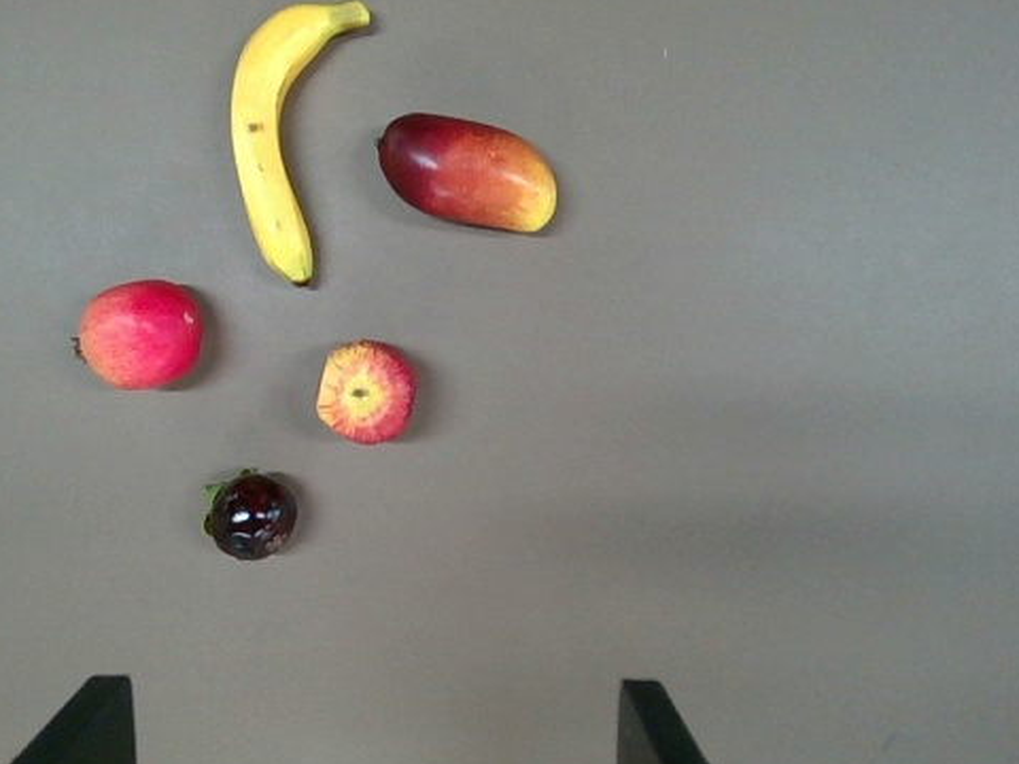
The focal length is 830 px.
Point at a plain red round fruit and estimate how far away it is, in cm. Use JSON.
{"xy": [139, 342], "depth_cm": 53.2}
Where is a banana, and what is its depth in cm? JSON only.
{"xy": [289, 39], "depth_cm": 54.3}
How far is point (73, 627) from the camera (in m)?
0.630
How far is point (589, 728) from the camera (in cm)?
62.0
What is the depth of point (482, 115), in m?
0.571
